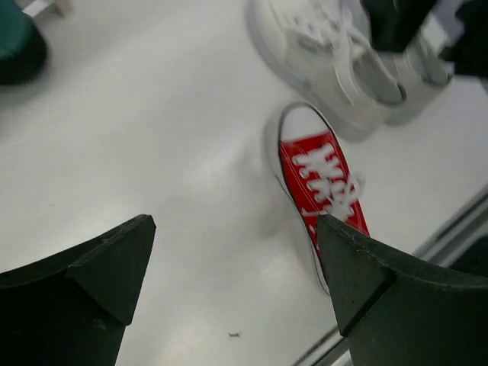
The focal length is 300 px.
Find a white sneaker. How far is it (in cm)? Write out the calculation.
Pixel: (309, 41)
Opposite edges: (290, 84), (356, 29)
Apparent size = sqrt((356 - 290)^2 + (84 - 29)^2) = 86 px
True size ≈ 9.8 cm
Distance = focal length * true size / apparent size = 300 * 9.8 / 86 = 34.2 cm
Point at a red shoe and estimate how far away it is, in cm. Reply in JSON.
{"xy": [309, 165], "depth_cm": 33.0}
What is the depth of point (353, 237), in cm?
10.8
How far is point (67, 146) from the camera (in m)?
0.330
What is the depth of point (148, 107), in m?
0.355
